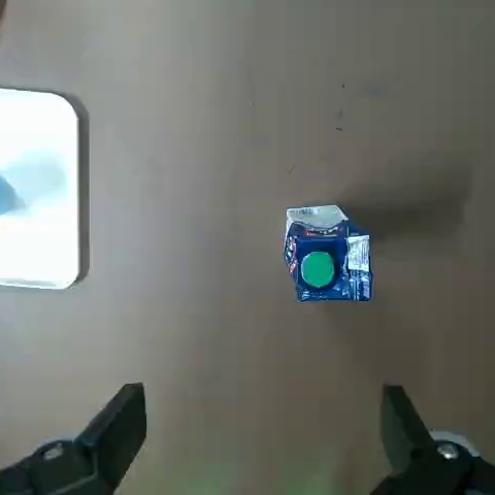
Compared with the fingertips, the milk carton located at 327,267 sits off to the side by 4.5 cm to the right.
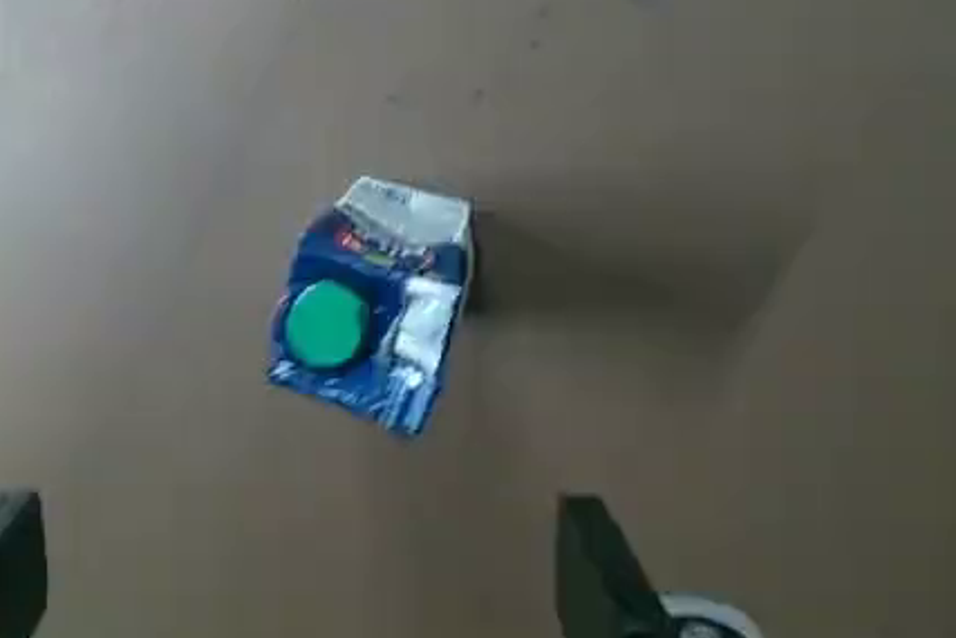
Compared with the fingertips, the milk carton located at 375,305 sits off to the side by 1.6 cm to the right.
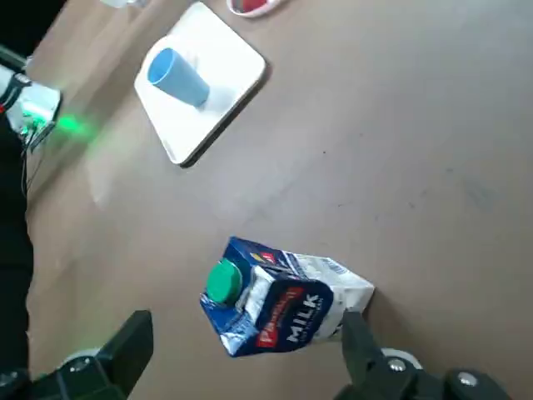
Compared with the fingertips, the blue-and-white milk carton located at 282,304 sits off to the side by 2.0 cm to the right.
